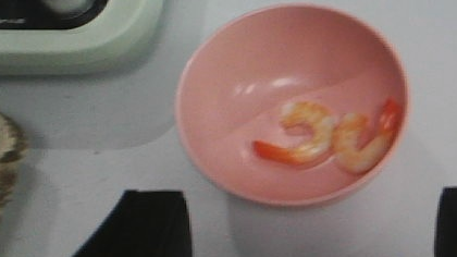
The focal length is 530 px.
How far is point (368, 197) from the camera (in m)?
0.330
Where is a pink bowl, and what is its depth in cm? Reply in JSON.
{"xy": [281, 54], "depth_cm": 35.4}
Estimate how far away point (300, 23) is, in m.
0.343
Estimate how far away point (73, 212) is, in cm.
34.3
